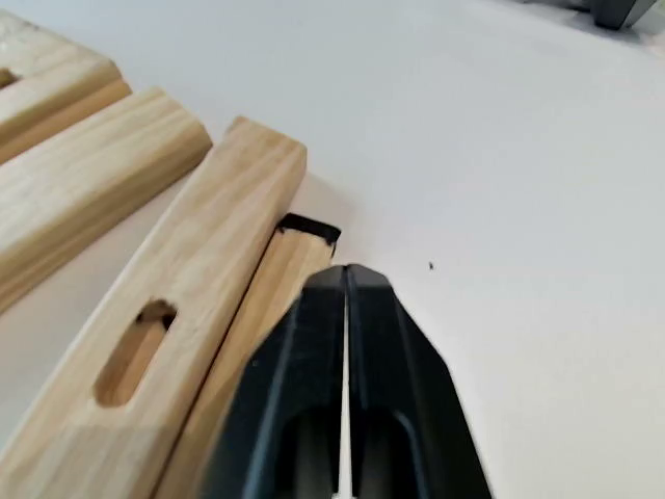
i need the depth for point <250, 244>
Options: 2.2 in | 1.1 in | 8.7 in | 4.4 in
4.4 in
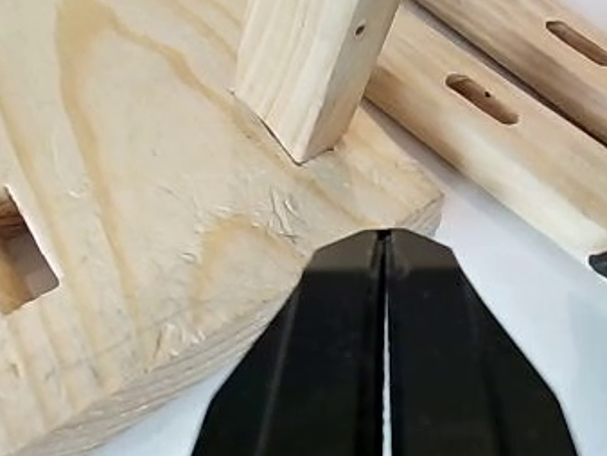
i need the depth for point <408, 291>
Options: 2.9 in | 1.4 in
2.9 in
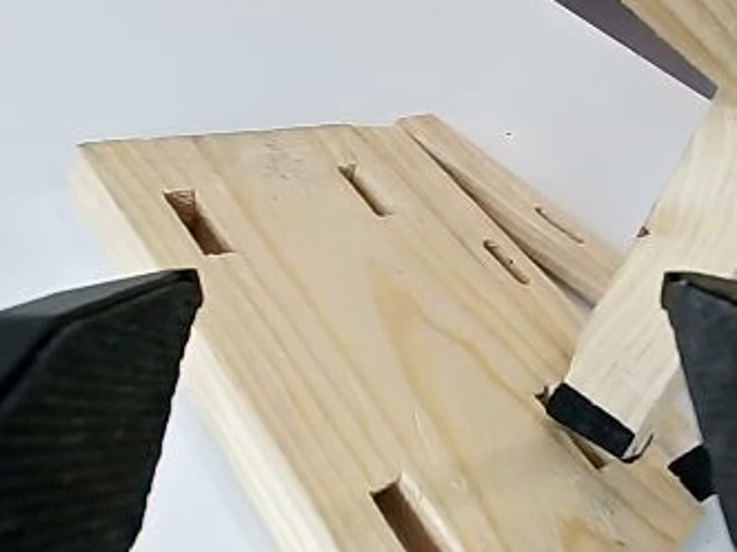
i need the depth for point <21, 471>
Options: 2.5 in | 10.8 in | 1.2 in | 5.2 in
2.5 in
